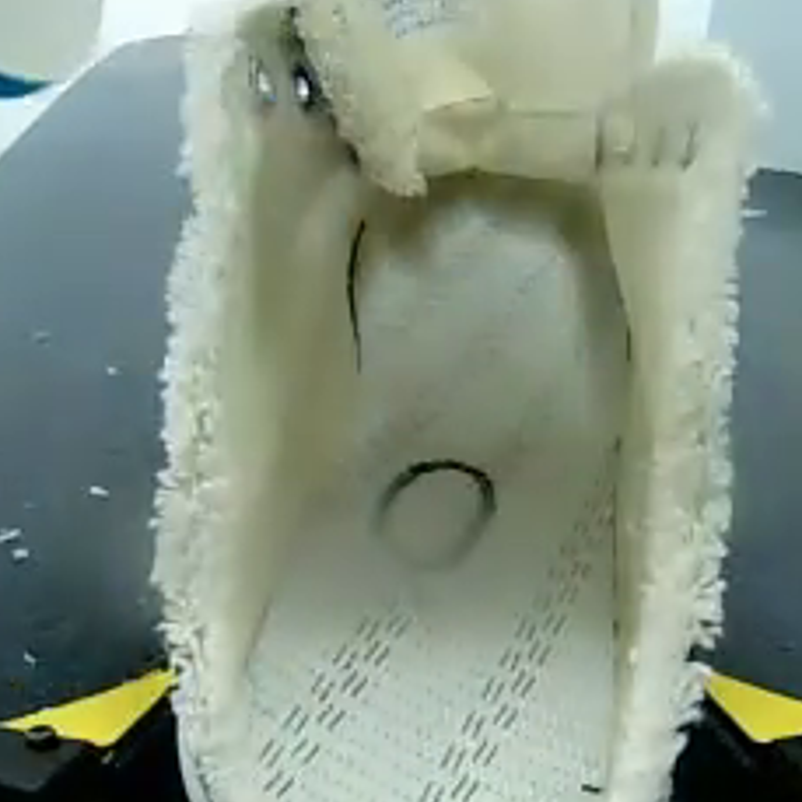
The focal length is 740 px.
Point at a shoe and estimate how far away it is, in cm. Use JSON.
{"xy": [439, 607], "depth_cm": 12.8}
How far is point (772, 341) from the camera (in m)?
0.234
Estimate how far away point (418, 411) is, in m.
0.170
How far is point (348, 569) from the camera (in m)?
0.133
